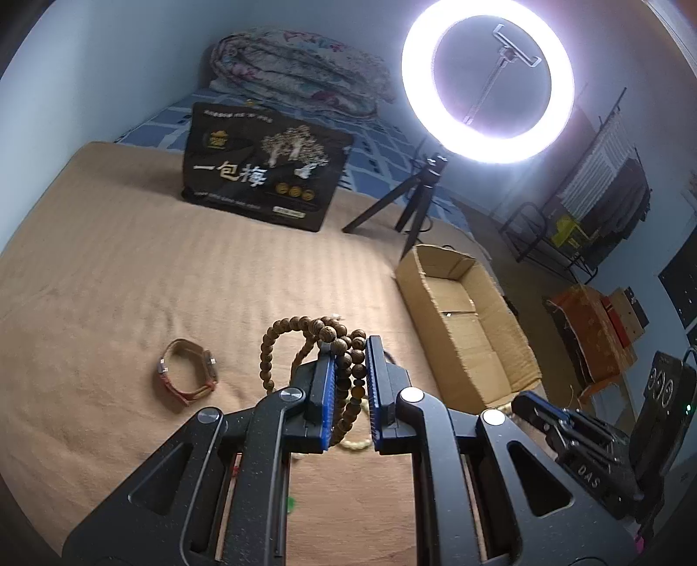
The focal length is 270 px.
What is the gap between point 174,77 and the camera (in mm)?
533

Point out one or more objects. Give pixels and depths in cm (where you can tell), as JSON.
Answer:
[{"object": "tripod", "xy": [488, 83], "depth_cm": 25.8}, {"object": "long brown wooden bead necklace", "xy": [305, 340]}, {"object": "black printed bag", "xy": [266, 179], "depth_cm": 36.1}, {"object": "brown strap watch", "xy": [187, 377], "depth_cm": 20.9}]

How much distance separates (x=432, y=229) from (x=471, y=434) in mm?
588

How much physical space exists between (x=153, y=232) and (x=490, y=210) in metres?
2.34

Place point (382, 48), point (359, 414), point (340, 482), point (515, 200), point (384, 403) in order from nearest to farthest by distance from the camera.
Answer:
point (384, 403) < point (340, 482) < point (359, 414) < point (382, 48) < point (515, 200)

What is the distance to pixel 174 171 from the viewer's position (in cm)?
37.6

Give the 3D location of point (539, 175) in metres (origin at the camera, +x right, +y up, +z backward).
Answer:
(1.619, 0.844, -1.749)

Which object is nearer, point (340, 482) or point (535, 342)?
point (340, 482)

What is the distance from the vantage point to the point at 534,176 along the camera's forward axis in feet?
5.77

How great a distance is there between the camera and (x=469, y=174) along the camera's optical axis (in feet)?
5.87

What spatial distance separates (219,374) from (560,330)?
186.7 cm

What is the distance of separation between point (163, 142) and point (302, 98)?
0.63 m

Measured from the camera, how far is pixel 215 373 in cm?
20.9

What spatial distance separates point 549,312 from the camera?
4.673ft

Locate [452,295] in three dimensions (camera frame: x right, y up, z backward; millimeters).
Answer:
(185, -37, -457)

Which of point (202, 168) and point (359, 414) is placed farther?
point (202, 168)

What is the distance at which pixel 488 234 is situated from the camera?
1782 mm

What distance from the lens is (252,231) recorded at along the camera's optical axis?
369 mm
